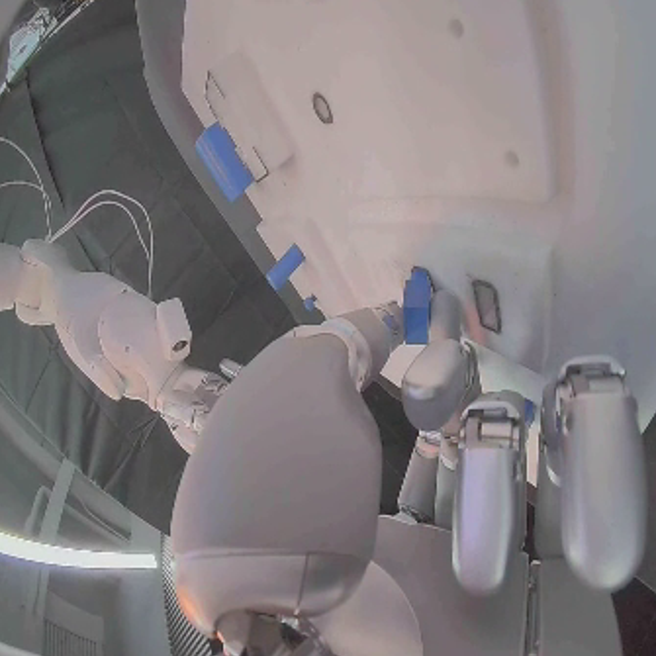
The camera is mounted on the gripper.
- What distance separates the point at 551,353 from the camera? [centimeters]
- 8.7 centimeters, roughly.
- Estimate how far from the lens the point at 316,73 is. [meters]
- Somewhere near 0.096 meters.
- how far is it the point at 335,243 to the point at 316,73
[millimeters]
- approx 114 millimeters
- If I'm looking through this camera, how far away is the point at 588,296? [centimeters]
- Its depth is about 5.9 centimeters.
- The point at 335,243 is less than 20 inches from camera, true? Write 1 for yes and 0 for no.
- 1
